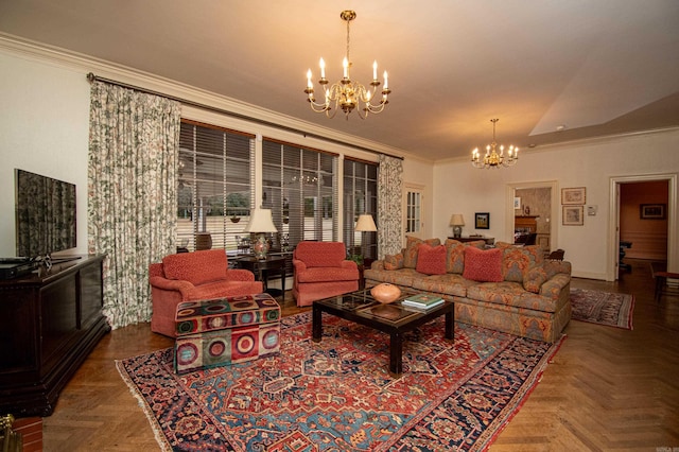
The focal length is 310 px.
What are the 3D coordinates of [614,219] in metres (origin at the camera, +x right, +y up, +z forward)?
(5.58, 0.14, 6.23)

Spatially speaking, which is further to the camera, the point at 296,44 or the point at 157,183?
the point at 157,183

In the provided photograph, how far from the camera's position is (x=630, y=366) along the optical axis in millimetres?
2584

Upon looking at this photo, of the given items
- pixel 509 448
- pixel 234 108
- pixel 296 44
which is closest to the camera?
pixel 509 448

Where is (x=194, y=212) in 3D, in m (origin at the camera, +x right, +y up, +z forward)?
(-1.99, 0.18, 4.22)

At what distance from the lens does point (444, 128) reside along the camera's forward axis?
18.8ft

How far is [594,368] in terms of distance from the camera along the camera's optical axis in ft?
8.37

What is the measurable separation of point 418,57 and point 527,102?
225 centimetres

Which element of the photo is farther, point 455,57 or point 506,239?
point 506,239

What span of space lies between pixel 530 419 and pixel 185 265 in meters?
3.36

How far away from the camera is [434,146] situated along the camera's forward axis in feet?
23.4

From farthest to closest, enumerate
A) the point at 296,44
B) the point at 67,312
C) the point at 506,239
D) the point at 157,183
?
the point at 506,239, the point at 157,183, the point at 296,44, the point at 67,312

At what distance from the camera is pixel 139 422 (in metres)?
1.86

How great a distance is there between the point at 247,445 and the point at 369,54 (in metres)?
3.39

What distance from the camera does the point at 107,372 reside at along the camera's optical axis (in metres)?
2.47

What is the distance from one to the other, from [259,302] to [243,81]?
8.89ft

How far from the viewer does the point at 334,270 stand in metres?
4.44

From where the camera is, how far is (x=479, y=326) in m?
3.52

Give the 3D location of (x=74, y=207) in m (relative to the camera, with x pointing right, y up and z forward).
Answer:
(-2.61, 0.18, 3.03)

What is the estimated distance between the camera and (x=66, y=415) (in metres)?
1.93

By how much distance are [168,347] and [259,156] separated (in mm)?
2992

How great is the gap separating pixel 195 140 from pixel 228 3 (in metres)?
2.22
